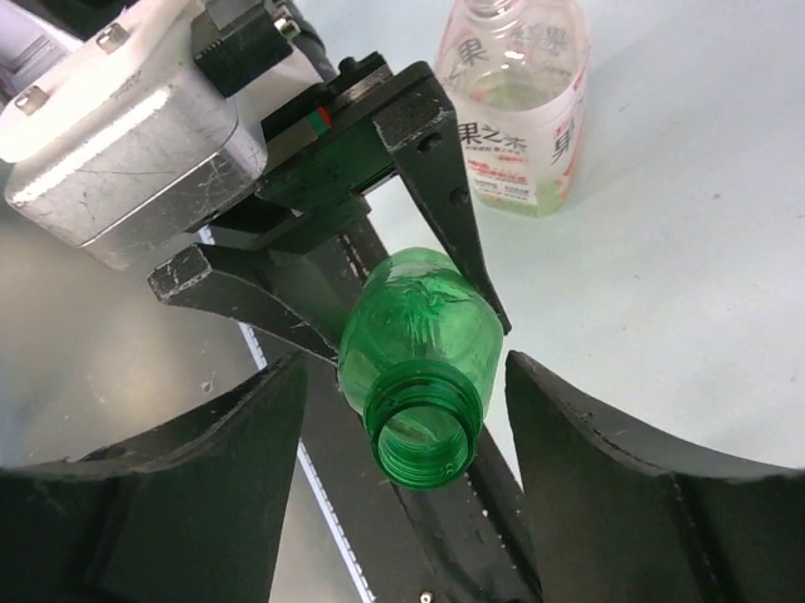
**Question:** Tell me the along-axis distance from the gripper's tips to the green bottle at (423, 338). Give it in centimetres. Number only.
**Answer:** 0.5

